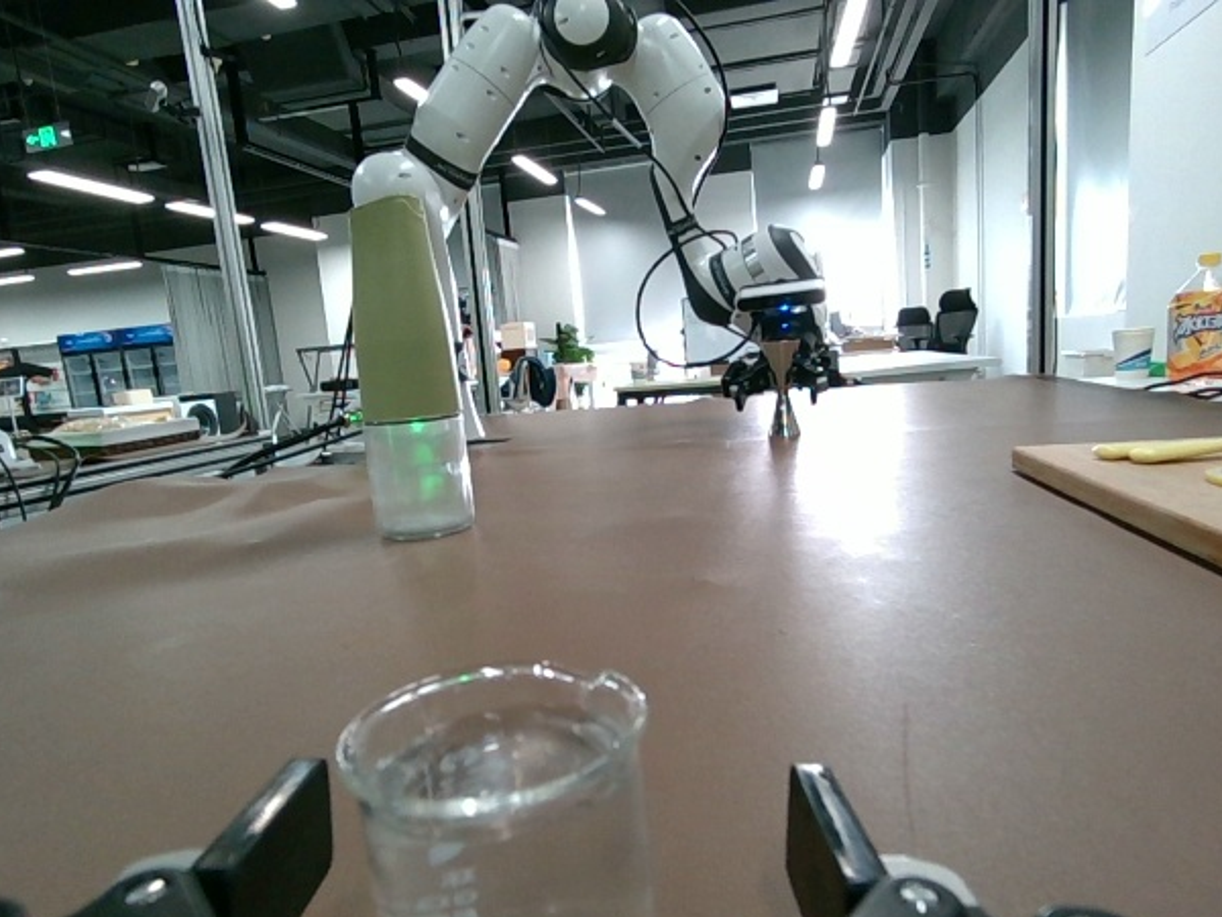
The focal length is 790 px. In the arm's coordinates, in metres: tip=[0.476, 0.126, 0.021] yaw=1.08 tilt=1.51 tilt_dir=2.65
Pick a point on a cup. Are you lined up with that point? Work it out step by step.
Cup: at (493, 775)
Spot straight below the gripper: (567, 785)
Error right in the picture: about -0.018 m
Error up in the picture: about 0.020 m
Picture right, in the arm's axes = (cos(yaw), sin(yaw)) = (cos(1.08), sin(1.08)) = (0.471, 0.882)
Picture up, in the arm's axes = (-sin(yaw), cos(yaw)) = (-0.882, 0.471)
Move = error right * picture right + error up * picture up = -0.018 * (0.471, 0.882) + 0.020 * (-0.882, 0.471) = (-0.026, -0.006) m
Target = tip + move = (0.476, 0.126) + (-0.026, -0.006) = (0.450, 0.120) m
Length of the move = sqrt((-0.026)^2 + (-0.006)^2) = 0.027 m
Lined up (within 0.02 m)? 0.027 >= 0.02, so no
